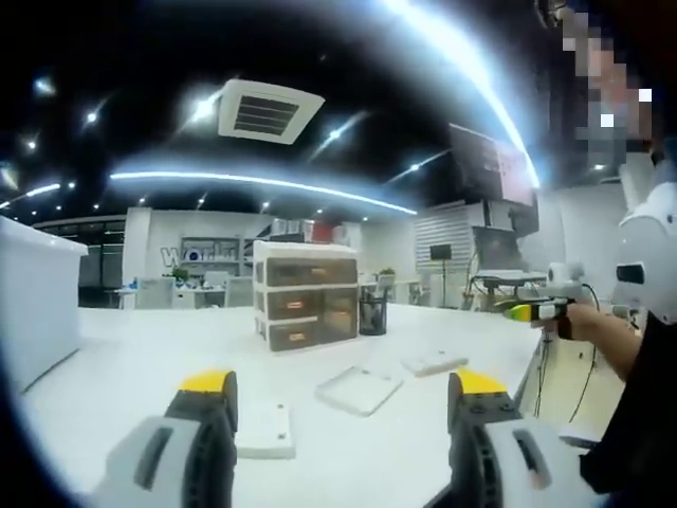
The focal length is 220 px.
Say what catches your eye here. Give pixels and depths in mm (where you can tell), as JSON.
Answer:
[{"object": "large white bin", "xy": [37, 302]}, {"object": "white desk", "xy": [127, 360]}, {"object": "black mesh pen cup", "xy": [371, 315]}, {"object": "three-drawer organiser", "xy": [304, 308], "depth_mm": 475}]

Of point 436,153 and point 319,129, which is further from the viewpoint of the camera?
point 436,153

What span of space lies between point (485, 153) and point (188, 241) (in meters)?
5.52

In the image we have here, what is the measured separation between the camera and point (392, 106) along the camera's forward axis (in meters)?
2.00

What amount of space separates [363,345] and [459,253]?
4.95m

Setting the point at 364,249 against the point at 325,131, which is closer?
the point at 325,131

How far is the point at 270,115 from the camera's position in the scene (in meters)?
1.75

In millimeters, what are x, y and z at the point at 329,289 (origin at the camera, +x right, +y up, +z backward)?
(-30, -48, -511)

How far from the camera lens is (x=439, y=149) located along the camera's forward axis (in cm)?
278.6

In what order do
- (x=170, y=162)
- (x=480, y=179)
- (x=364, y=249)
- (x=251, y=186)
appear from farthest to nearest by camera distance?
1. (x=364, y=249)
2. (x=251, y=186)
3. (x=170, y=162)
4. (x=480, y=179)

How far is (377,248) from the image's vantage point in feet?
19.78

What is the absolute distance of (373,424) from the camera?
0.682ft

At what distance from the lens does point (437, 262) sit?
4.99 m

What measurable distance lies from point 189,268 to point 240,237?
4.808ft

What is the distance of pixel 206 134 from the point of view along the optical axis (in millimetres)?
2152

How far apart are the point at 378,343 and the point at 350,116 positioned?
262.2 cm

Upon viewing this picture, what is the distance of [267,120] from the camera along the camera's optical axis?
1812 mm

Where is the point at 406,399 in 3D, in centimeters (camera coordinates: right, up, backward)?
(8.8, -17.9, -25.8)
